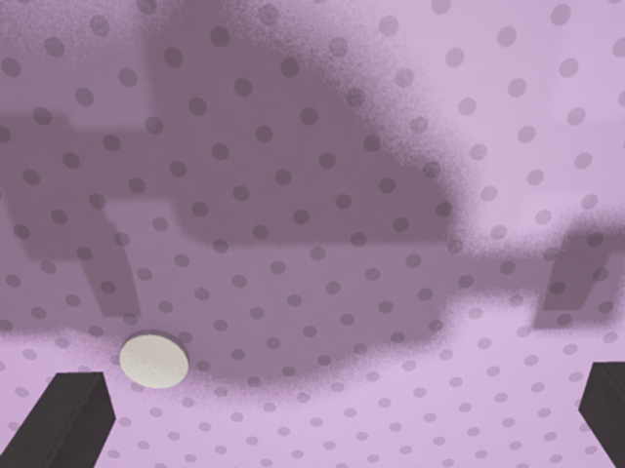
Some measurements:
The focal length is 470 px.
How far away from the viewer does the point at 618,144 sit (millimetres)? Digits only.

112

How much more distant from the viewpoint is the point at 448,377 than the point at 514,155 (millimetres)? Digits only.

30

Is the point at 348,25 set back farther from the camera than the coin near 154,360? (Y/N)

N

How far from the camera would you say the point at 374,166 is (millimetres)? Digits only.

114

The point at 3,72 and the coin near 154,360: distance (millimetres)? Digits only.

83

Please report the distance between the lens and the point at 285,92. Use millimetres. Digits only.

107

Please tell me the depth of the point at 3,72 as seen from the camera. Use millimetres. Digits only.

105

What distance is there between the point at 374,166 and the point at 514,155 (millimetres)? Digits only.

33

